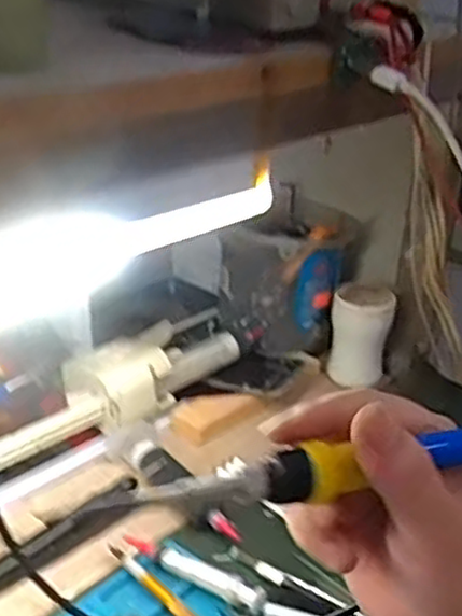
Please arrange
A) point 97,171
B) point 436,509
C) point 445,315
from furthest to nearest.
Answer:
point 445,315
point 97,171
point 436,509

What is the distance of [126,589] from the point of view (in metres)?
0.472

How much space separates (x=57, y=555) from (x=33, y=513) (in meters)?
0.058

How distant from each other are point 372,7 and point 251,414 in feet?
1.055

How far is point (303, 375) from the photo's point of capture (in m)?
0.695

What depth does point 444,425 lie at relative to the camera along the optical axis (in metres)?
0.306

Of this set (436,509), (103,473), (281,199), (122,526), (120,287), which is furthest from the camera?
(120,287)

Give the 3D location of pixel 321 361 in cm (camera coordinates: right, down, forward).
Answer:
(8.4, 5.0, 72.5)

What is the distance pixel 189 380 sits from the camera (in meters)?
0.630

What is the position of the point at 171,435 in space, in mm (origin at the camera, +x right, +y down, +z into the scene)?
(-48, 103, 628)

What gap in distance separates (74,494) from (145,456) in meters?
0.057

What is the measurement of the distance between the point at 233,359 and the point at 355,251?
0.155 m

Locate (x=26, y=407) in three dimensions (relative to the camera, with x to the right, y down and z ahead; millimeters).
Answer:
(-158, 78, 613)

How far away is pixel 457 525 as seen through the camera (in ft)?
0.901

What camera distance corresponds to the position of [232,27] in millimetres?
491

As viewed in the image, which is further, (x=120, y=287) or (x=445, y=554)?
(x=120, y=287)

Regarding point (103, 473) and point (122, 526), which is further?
point (103, 473)

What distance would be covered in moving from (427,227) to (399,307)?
13.0cm

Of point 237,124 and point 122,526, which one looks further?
point 122,526

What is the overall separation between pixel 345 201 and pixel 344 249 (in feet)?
0.404

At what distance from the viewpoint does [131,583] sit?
475 millimetres

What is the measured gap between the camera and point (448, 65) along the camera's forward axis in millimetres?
542

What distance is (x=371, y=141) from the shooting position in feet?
2.321
